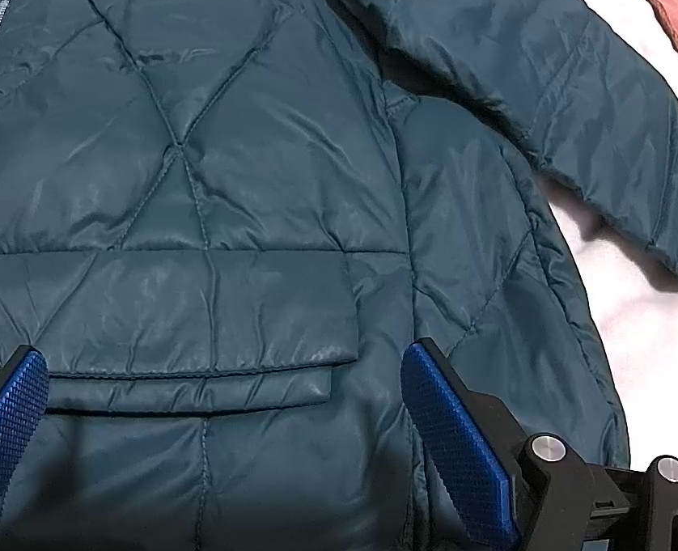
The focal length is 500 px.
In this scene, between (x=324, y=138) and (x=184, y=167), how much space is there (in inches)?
2.11

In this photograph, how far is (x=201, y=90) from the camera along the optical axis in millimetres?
180

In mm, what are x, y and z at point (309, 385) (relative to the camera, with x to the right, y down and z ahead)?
(-8, 32, 143)

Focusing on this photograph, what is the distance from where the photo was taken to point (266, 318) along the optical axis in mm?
147

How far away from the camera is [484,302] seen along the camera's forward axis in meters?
0.167

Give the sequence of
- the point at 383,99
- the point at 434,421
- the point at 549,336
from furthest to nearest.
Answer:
the point at 383,99 → the point at 549,336 → the point at 434,421

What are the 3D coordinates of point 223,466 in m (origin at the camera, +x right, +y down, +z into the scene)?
(-0.030, 0.055, 0.130)

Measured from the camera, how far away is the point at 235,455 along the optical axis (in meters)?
0.133

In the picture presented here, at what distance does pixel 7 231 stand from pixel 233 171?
0.082 metres

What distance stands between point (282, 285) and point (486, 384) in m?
0.074

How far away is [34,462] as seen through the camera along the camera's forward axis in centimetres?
11.8

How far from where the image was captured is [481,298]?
16.7 centimetres

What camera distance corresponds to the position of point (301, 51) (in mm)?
202

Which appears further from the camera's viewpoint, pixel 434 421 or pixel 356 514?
pixel 356 514

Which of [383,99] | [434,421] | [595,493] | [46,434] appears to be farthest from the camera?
[383,99]

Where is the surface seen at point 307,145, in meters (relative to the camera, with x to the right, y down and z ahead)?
(-0.011, -0.048, 0.178)

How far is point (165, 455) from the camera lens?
129 millimetres

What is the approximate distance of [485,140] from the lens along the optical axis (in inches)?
7.69

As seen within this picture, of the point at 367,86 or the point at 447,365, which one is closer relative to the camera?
the point at 447,365

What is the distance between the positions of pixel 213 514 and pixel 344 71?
178 mm

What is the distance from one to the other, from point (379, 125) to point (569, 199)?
0.096 metres

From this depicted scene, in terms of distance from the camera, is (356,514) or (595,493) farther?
(356,514)

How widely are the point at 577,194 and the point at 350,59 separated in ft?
0.388
